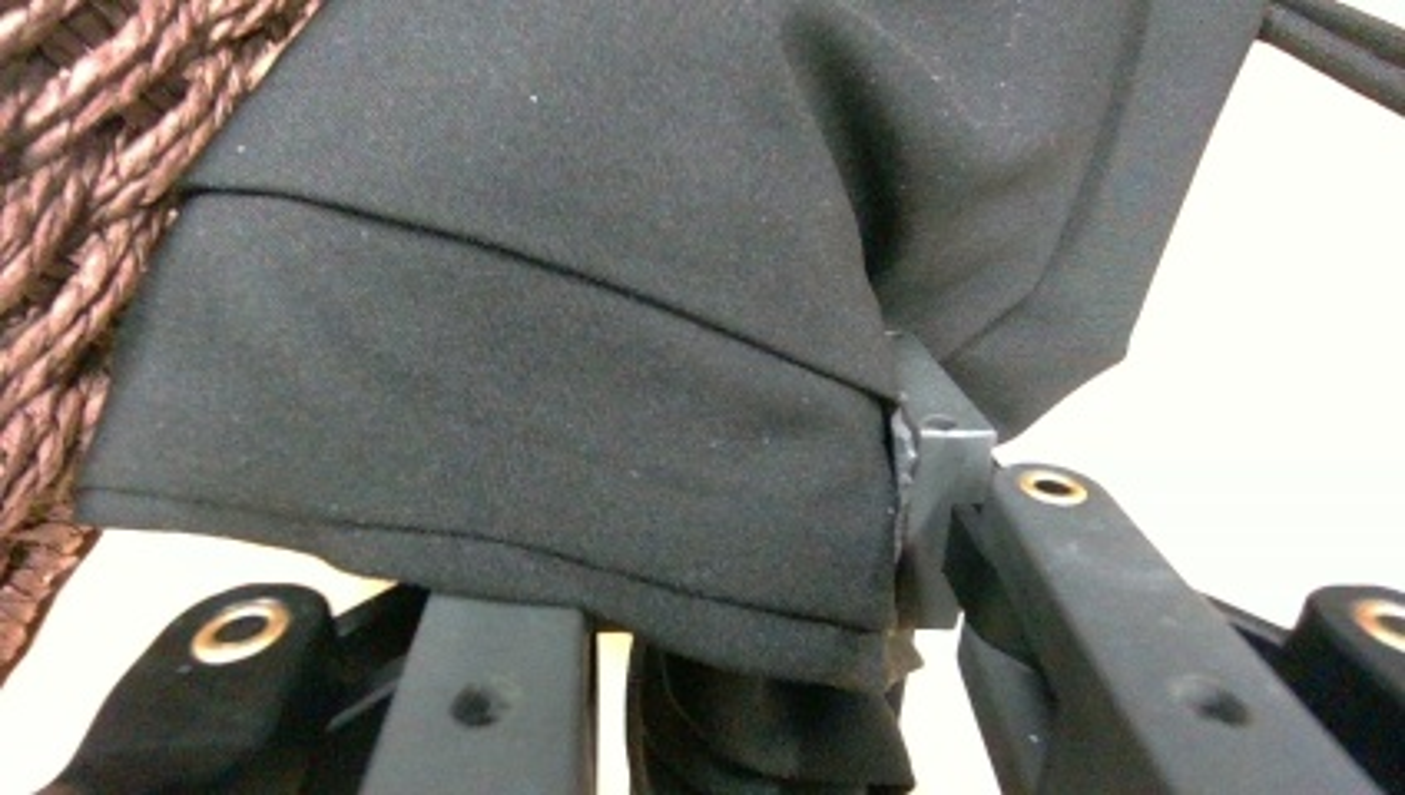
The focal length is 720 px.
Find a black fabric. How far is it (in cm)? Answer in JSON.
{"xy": [568, 223], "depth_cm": 7.2}
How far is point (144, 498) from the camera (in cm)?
6.9
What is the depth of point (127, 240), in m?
0.097
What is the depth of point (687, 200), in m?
0.075
